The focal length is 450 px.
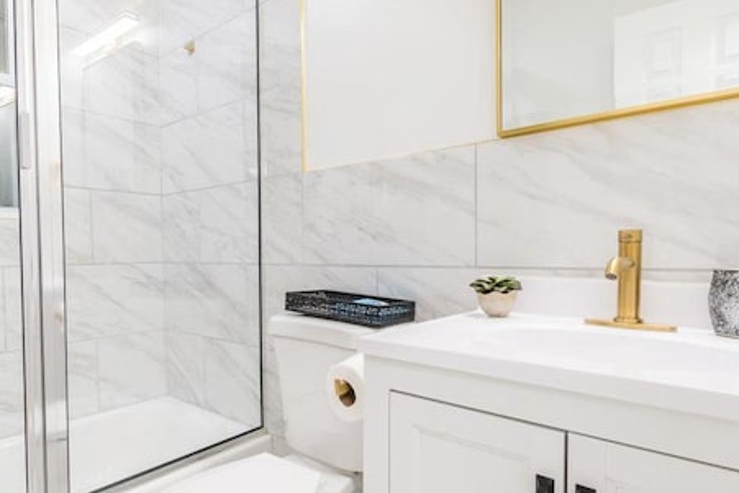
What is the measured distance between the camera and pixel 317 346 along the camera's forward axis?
3.87 feet

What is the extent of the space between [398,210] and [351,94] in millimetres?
408

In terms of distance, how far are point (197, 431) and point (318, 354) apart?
84 centimetres

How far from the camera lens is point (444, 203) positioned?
1182mm

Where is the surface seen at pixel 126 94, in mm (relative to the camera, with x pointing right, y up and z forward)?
(-1079, 670, 1994)

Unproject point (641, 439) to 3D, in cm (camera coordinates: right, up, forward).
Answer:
(31, -22, 52)

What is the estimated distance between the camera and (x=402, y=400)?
0.70m

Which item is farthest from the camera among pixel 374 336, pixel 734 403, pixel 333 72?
pixel 333 72

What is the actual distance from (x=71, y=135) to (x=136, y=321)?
838 mm

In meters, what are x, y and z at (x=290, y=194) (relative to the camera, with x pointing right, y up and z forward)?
(-0.28, 0.18, 1.56)

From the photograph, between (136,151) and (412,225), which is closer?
(412,225)

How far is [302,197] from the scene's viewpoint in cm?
152

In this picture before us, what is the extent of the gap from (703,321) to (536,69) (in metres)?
0.63

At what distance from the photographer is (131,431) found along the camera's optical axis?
1727 millimetres

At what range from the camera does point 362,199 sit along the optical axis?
1344 millimetres

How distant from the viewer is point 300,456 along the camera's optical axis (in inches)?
51.7

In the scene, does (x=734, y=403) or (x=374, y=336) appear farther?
(x=374, y=336)

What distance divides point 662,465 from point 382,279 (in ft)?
2.81

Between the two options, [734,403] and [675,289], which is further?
[675,289]

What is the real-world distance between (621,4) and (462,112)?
0.38 meters

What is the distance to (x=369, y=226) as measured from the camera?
1326 millimetres

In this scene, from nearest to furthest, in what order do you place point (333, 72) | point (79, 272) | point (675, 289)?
point (675, 289), point (333, 72), point (79, 272)

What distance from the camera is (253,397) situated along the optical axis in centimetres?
168
